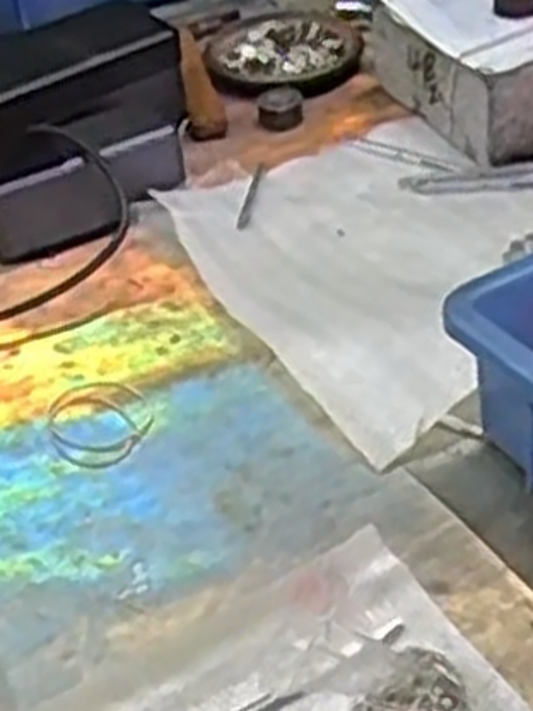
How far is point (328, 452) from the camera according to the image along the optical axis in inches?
23.20

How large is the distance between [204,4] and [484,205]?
1.162 ft

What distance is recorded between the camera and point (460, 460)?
0.578 meters

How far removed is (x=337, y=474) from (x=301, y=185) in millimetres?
250

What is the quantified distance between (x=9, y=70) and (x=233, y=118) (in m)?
0.157

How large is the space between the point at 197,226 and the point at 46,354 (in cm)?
11.9

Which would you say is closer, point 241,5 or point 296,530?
point 296,530

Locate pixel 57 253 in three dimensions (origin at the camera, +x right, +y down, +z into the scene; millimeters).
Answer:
(-123, -59, 742)

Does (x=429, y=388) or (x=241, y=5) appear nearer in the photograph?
(x=429, y=388)

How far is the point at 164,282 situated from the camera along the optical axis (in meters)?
0.713

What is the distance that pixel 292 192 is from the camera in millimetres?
767

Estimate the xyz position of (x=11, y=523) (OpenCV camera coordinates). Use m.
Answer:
(-0.118, 0.078, 0.569)

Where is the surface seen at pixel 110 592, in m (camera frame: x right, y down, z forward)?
(-0.068, 0.103, 0.533)

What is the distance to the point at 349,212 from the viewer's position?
74.7 cm

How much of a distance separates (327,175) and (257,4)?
0.807 feet

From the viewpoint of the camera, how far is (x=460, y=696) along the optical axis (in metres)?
0.461

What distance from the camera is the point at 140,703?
1.569 ft

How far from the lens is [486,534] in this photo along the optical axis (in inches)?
21.37

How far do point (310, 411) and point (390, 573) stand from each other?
0.120 metres

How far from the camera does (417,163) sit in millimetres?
780
